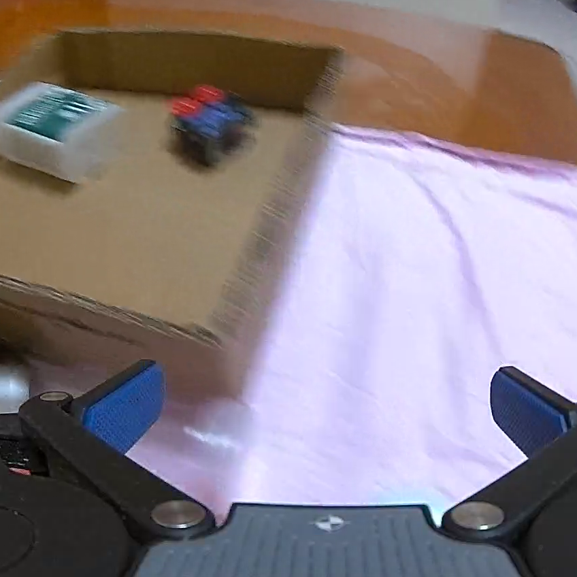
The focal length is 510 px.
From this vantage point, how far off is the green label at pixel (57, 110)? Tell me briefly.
Depth: 29.8 cm.

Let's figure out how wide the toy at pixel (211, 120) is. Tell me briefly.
Close to 5.3 cm.

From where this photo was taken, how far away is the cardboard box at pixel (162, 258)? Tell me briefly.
28.4 cm, roughly.

